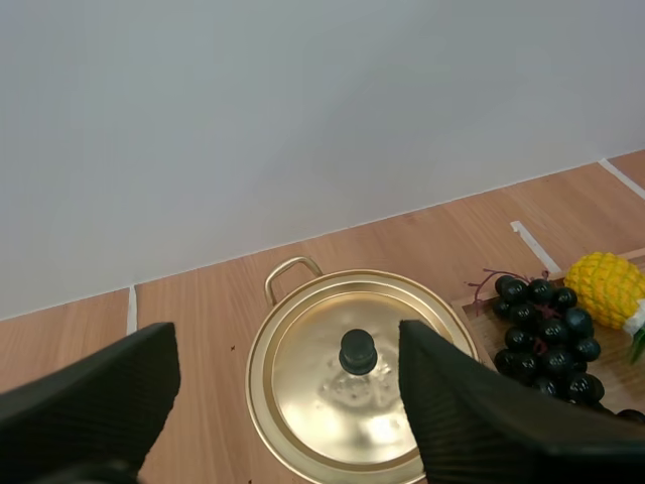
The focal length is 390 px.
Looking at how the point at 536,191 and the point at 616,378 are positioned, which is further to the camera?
the point at 536,191

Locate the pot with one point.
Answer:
(293, 273)

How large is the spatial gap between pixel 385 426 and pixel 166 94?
0.979 feet

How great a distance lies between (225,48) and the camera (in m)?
0.300

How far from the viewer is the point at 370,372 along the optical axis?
0.283m

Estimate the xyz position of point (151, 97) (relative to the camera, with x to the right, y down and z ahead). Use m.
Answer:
(-0.142, -0.115, 0.310)

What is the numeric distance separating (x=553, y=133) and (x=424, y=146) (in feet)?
0.554

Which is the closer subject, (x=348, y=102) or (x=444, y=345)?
(x=444, y=345)

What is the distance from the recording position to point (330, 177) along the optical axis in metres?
0.422

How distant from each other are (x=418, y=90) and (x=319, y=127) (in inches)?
3.96

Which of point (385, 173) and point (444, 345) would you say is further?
point (385, 173)

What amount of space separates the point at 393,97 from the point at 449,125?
0.080 m

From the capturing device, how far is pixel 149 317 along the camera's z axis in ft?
1.399

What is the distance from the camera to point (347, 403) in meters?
0.271

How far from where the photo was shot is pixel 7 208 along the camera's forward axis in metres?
0.347

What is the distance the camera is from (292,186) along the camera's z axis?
0.416m

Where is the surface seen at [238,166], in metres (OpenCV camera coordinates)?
(-0.089, -0.072, 0.381)

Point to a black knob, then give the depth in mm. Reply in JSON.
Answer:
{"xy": [358, 349], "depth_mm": 270}

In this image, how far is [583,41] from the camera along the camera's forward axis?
38.1 cm
